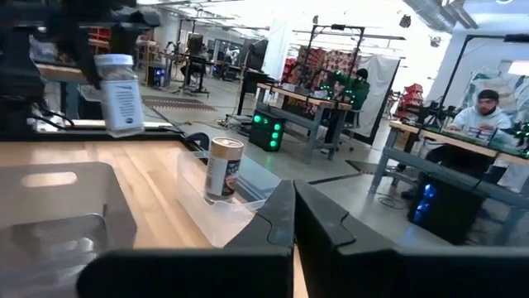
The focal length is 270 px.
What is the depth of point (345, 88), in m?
3.55
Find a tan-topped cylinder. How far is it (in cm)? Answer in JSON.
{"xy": [226, 147], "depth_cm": 47.4}
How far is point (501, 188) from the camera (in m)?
2.13
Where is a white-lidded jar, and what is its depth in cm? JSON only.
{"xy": [120, 85], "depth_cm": 36.4}
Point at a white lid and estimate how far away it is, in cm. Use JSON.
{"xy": [109, 59], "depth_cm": 35.3}
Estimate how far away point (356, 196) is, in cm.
286.4
